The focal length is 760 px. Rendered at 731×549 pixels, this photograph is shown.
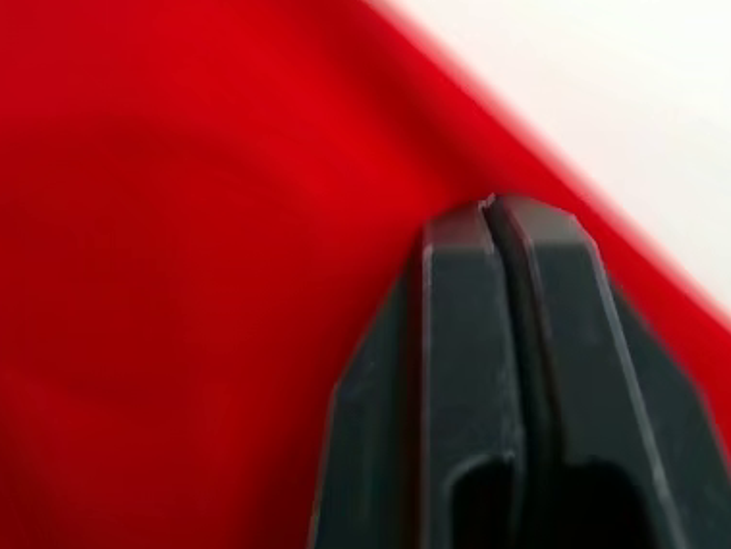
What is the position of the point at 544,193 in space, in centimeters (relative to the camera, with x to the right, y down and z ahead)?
(2.3, -1.0, 9.6)

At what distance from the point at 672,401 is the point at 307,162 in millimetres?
55

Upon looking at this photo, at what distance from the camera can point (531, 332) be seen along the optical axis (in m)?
0.063

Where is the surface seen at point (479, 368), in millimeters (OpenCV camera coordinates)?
(9, 7, 61)

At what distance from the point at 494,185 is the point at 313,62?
3.0cm

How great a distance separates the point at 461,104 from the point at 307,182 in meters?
0.023

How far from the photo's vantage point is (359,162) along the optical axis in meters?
0.097

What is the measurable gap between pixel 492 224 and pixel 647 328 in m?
0.019

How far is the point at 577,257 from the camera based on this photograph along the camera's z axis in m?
0.068

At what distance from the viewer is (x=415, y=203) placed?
96 millimetres

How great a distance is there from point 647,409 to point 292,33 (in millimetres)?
69

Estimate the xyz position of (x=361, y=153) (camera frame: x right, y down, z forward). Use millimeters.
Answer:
(0, -16, 98)

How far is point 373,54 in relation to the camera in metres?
0.100

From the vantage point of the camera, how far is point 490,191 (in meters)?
0.095

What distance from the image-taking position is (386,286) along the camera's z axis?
9.3 centimetres

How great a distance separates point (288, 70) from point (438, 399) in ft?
0.188

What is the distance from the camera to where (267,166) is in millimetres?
97

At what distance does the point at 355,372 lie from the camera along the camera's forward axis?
0.215ft
